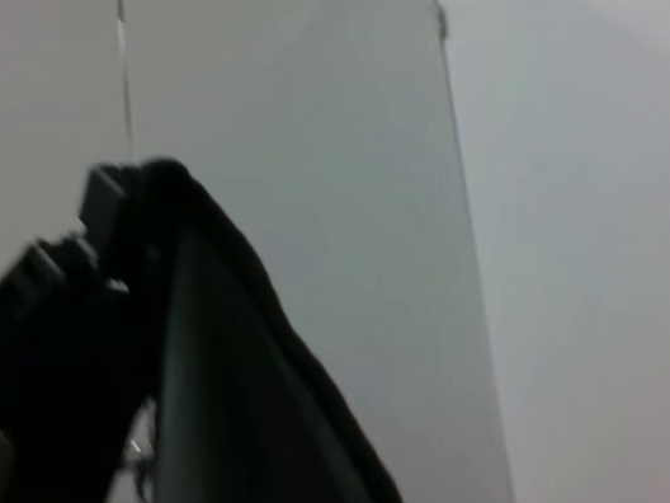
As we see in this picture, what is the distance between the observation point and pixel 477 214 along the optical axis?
2.970 ft

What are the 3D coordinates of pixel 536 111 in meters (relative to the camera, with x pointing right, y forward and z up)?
(0.212, 0.812, 0.148)

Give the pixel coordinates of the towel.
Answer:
(244, 431)

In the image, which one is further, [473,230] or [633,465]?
[473,230]

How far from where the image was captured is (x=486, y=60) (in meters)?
0.884

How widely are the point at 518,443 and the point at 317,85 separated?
45.6cm

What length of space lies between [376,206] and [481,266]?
14.9cm

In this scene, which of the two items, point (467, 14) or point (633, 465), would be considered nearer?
point (633, 465)

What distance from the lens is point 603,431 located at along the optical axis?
73.0 cm

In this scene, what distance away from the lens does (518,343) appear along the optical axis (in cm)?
84.6

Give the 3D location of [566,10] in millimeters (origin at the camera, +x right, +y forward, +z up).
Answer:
(230, 767, 238)

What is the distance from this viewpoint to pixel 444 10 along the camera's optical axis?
95.8cm

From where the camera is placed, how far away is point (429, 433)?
0.807 metres

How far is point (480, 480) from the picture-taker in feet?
2.677

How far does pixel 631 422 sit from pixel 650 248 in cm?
16.0

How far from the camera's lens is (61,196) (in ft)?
2.441

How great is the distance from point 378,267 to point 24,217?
1.168 ft
